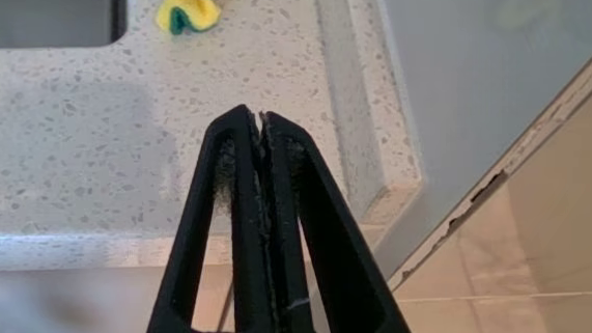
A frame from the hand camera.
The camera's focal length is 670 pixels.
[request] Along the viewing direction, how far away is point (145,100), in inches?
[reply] 12 in
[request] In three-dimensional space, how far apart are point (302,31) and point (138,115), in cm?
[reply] 10 cm
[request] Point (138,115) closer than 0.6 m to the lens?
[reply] yes
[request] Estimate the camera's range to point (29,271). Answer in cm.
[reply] 30 cm
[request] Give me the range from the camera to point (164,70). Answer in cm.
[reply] 33 cm
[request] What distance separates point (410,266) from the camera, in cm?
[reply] 31 cm
